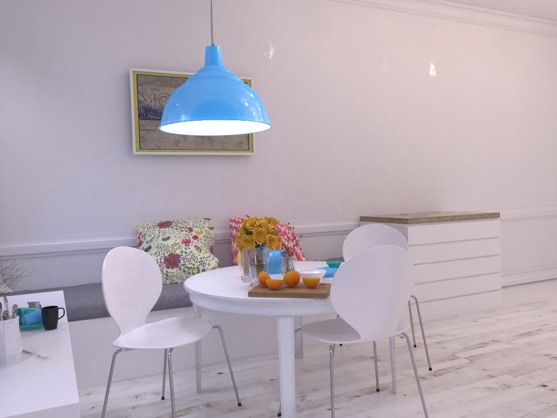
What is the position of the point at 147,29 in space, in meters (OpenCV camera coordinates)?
(-0.98, -1.35, 3.63)

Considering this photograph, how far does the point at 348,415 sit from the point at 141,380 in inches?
49.9

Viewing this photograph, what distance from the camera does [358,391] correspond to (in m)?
2.59

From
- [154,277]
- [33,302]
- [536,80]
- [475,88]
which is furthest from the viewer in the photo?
[536,80]

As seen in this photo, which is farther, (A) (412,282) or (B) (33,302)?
(A) (412,282)

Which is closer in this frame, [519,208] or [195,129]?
[195,129]

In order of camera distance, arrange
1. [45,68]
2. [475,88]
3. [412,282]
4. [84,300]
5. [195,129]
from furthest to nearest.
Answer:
[475,88], [45,68], [84,300], [195,129], [412,282]

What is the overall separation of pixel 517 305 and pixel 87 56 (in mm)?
4110

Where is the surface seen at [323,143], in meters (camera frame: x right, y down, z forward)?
(0.40, -0.58, 4.29)

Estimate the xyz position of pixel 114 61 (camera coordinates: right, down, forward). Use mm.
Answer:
(-1199, -1080, 3527)

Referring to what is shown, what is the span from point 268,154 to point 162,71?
1.07m

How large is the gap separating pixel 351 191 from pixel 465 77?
1.85 m

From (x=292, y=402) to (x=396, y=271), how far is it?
0.72 meters

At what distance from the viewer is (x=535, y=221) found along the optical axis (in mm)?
5500

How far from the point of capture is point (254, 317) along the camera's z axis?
3225 mm

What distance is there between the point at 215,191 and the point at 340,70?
161 centimetres

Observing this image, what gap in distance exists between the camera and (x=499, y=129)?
17.2ft

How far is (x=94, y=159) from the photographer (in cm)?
348

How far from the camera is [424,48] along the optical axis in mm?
4770

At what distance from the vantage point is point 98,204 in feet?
11.5

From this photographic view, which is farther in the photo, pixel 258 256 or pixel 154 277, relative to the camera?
pixel 154 277

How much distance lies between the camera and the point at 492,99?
17.0 feet

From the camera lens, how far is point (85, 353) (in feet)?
9.10
